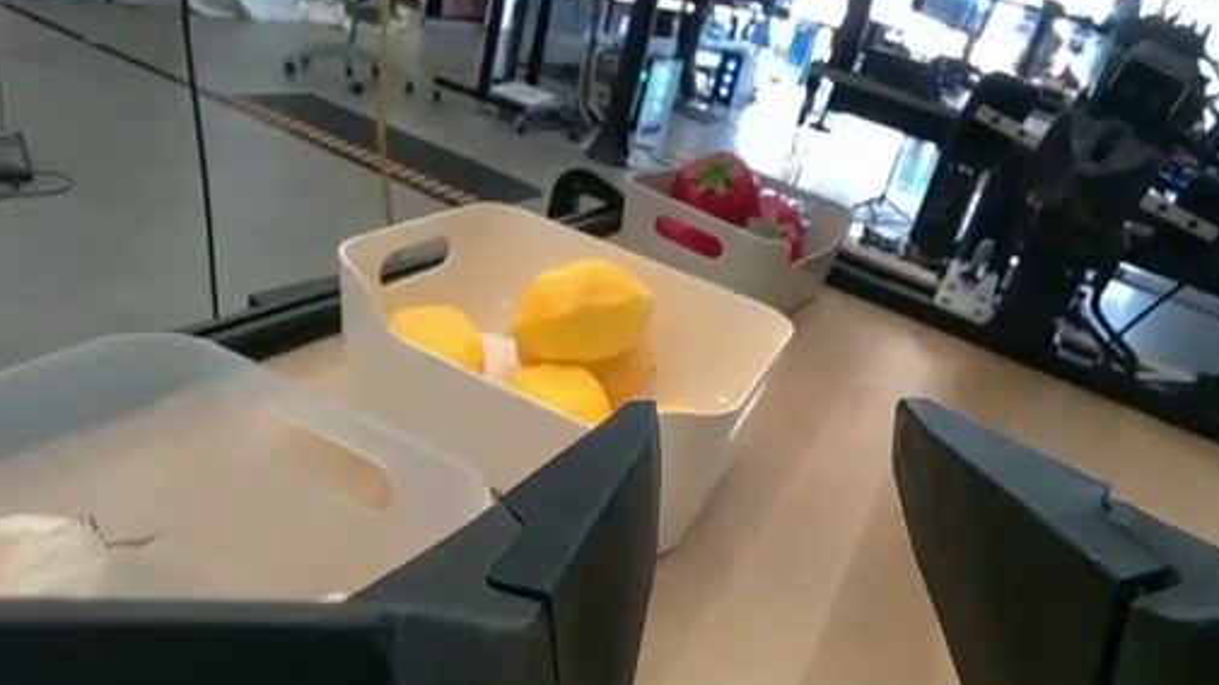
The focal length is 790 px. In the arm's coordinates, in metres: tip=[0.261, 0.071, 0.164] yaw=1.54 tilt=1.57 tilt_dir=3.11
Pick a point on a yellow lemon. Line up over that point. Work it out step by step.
Yellow lemon: pixel (435, 329)
Going straight down, the gripper lands: below the image
Error right in the image ~ -0.109 m
Error up in the image ~ 0.246 m
Image right, in the arm's axes = (cos(yaw), sin(yaw)) = (cos(1.54), sin(1.54)) = (0.031, 1.000)
Image up, in the arm's axes = (-sin(yaw), cos(yaw)) = (-1.000, 0.031)
Move = error right * image right + error up * image up = -0.109 * (0.031, 1.000) + 0.246 * (-1.000, 0.031) = (-0.249, -0.101) m
New position = tip + move = (0.261, 0.071) + (-0.249, -0.101) = (0.012, -0.030) m
Length of the move = sqrt((-0.249)**2 + (-0.101)**2) = 0.269 m
Lined up before the move (within 0.02 m)? 0.269 >= 0.02, so no
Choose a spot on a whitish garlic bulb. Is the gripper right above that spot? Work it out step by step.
Whitish garlic bulb: pixel (32, 553)
Going straight down, the gripper lands: below the image
Error right in the image ~ -0.195 m
Error up in the image ~ 0.117 m
Image right, in the arm's axes = (cos(yaw), sin(yaw)) = (cos(1.54), sin(1.54)) = (0.031, 1.000)
Image up, in the arm's axes = (-sin(yaw), cos(yaw)) = (-1.000, 0.031)
Move = error right * image right + error up * image up = -0.195 * (0.031, 1.000) + 0.117 * (-1.000, 0.031) = (-0.123, -0.191) m
New position = tip + move = (0.261, 0.071) + (-0.123, -0.191) = (0.138, -0.120) m
Length of the move = sqrt((-0.123)**2 + (-0.191)**2) = 0.227 m
Lined up (within 0.02 m)? 0.227 >= 0.02, so no
